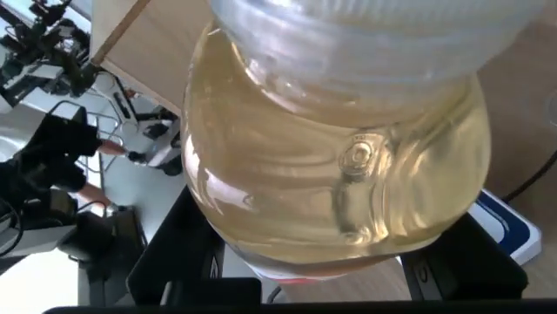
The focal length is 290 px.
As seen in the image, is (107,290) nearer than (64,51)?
Yes

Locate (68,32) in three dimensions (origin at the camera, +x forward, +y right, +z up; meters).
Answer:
(1.446, -1.072, 0.624)

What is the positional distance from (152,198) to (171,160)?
405 millimetres

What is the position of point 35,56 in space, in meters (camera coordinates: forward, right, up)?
(1.241, -1.065, 0.432)

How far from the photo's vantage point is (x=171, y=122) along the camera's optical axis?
184.9cm

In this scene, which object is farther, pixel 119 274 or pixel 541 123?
pixel 119 274

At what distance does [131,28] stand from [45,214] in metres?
0.390

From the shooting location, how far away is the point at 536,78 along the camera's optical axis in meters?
0.362

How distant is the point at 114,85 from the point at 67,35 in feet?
0.992

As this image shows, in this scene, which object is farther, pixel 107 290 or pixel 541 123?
pixel 107 290

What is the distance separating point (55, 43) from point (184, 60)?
108.4cm

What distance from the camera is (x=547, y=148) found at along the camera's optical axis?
1.058 ft

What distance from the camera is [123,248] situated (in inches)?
22.00

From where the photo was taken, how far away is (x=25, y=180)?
18.75 inches

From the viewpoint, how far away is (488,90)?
1.268 ft

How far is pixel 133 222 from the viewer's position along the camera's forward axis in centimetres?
59.9

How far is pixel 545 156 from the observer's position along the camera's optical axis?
32.1 centimetres
